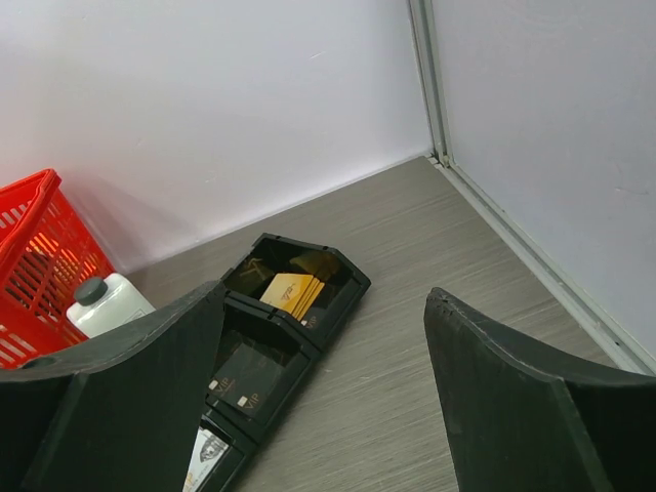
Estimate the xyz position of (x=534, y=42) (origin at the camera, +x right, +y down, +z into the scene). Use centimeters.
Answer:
(20.7, -20.5, 40.0)

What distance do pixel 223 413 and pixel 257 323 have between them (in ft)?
0.39

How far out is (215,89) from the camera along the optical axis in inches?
26.24

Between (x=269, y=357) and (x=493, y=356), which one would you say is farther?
(x=269, y=357)

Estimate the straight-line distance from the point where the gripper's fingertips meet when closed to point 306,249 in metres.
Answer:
0.41

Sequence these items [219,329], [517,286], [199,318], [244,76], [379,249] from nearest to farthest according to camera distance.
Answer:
[199,318] → [219,329] → [517,286] → [379,249] → [244,76]

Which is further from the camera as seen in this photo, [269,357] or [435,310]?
[269,357]

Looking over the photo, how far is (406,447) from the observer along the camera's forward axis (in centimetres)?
39.4

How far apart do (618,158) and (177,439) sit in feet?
1.30

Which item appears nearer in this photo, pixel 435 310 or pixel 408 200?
pixel 435 310

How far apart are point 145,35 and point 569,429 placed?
71.7 cm

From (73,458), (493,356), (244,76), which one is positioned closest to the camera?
(73,458)

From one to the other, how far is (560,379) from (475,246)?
0.53 metres

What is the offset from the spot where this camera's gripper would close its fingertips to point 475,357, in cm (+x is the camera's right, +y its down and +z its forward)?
(3.9, 1.0, -5.0)

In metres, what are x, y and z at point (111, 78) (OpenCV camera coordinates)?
(-0.344, -0.264, 0.626)

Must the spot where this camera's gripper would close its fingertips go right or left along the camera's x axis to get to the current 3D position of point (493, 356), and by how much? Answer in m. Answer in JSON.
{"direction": "right", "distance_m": 0.039}

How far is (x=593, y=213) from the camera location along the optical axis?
0.40 metres

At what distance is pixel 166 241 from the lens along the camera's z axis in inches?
32.04

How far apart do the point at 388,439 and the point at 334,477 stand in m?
0.07

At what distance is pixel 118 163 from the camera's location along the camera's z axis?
70.5cm

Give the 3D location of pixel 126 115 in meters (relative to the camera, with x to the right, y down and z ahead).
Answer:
(-0.338, -0.217, 0.662)

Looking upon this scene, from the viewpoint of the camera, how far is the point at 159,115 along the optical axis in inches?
26.45

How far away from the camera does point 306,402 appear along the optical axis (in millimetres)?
464

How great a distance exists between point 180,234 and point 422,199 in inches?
18.91

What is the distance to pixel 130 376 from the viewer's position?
82 mm

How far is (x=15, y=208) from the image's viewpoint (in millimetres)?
665

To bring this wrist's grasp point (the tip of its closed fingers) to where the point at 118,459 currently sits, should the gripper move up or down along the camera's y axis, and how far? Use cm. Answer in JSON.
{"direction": "down", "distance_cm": 2.4}
